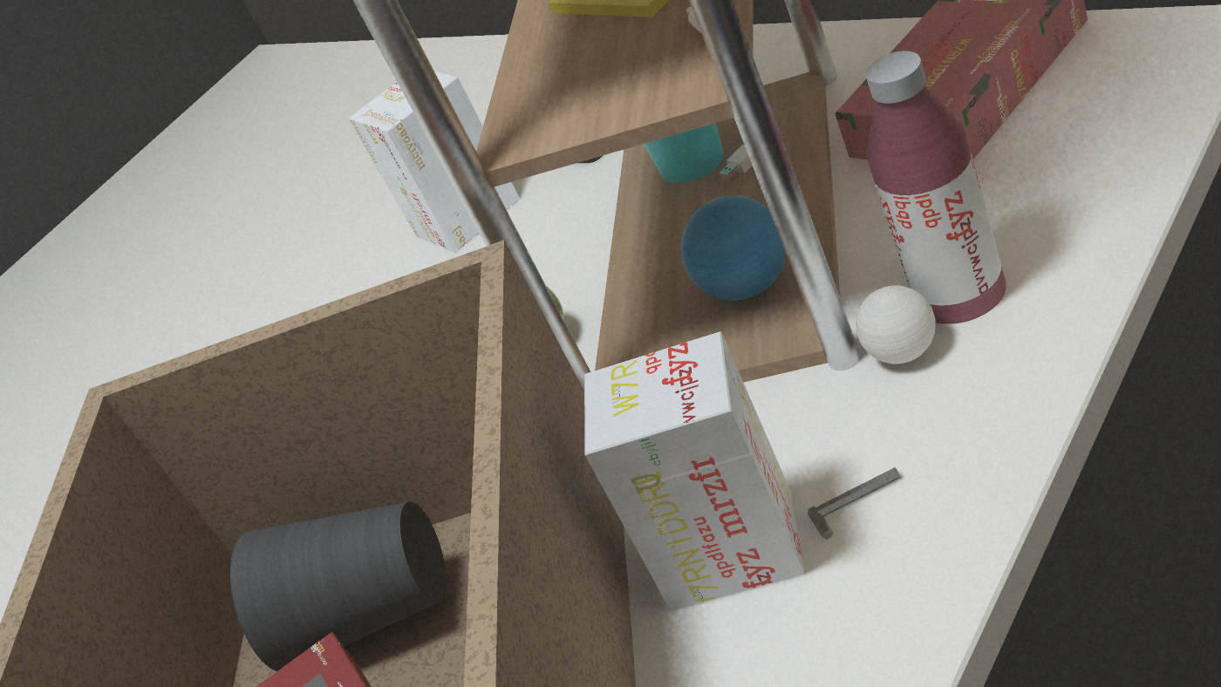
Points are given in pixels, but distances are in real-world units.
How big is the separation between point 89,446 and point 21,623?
12.7cm

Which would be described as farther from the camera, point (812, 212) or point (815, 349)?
point (812, 212)

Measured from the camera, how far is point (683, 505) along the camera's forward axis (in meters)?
0.707

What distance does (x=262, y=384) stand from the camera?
2.636 feet

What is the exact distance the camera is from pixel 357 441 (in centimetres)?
83.3

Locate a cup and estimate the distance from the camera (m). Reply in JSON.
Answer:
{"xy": [334, 578], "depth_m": 0.771}

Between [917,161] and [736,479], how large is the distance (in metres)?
0.209

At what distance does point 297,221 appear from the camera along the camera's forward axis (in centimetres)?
126.0

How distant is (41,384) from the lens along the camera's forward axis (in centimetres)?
121.1

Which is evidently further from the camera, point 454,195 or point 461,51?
point 461,51

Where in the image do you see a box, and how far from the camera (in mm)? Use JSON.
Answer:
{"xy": [692, 472], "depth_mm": 693}

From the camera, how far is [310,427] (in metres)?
0.825

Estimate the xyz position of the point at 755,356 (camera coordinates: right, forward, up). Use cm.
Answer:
(8.9, 87.0, -0.8)

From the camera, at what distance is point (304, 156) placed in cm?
135.6

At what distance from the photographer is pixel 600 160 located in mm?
1140

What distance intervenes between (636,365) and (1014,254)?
0.284m

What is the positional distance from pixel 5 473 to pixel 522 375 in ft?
1.977

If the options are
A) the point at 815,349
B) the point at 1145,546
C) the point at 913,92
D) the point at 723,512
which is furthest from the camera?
the point at 1145,546

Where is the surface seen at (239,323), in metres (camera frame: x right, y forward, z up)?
(-0.303, 1.163, 0.017)
